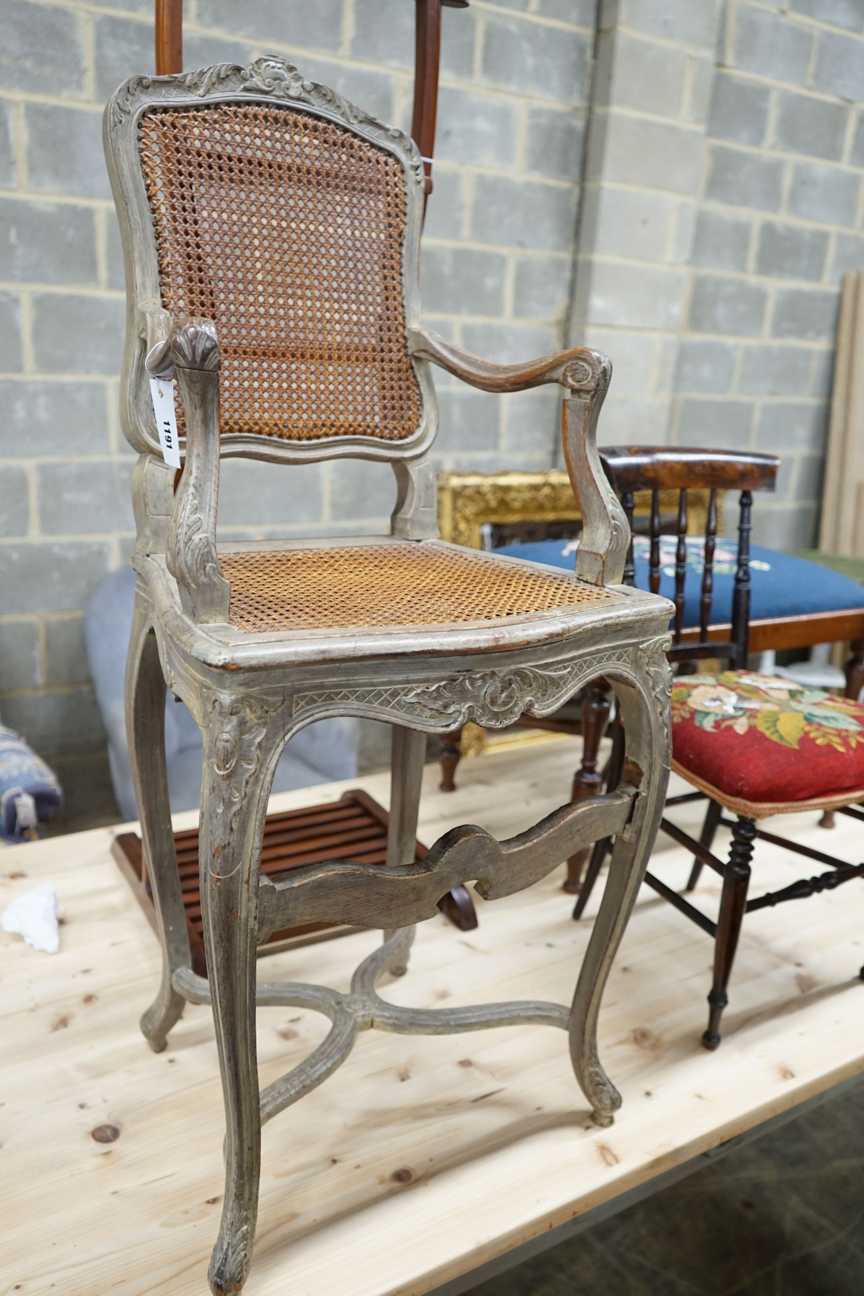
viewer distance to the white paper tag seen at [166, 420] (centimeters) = 106
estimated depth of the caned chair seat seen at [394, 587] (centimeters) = 108
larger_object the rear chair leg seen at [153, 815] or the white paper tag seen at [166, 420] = rear chair leg
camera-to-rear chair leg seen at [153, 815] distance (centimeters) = 124
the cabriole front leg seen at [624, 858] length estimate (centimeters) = 45
